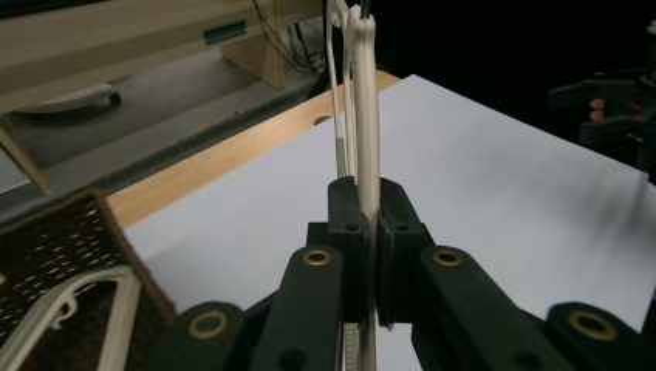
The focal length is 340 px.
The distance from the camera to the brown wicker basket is 31.4 cm.
